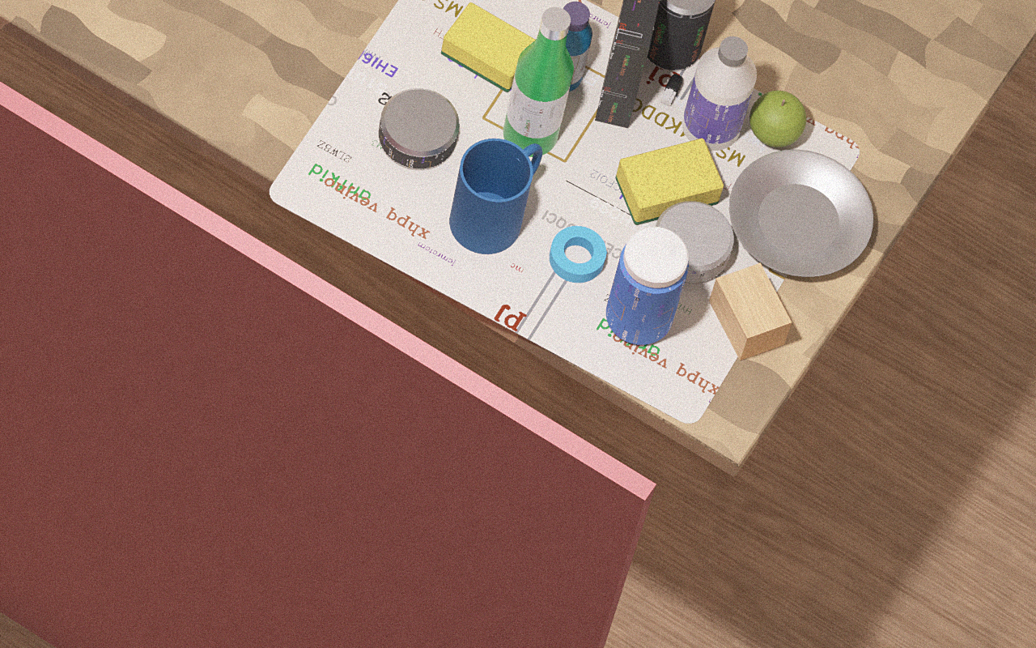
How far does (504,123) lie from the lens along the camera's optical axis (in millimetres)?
4709

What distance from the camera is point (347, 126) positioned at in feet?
15.437

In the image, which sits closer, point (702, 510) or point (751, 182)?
point (751, 182)

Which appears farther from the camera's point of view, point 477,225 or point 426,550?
point 477,225

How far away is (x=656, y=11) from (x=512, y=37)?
195 millimetres

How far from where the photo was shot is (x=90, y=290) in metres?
4.279

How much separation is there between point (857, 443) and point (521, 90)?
889 mm

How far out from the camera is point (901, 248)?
17.837 ft

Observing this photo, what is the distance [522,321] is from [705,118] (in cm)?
30.2

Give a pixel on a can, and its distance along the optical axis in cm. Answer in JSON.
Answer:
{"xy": [700, 237], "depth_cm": 464.9}

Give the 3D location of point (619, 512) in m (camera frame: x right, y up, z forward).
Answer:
(0.093, -0.172, 4.009)

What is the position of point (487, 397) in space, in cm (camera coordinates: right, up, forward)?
(-2.8, -6.7, 399.5)

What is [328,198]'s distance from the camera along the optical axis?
4660 millimetres

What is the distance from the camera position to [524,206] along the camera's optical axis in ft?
15.112

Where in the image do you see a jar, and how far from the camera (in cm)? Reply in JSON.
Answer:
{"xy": [647, 285], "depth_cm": 450.7}

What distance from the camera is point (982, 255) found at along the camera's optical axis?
5445 mm

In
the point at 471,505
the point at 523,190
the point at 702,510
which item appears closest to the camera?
the point at 471,505

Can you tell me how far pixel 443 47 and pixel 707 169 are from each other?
12.59 inches

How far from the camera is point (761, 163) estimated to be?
4721 millimetres
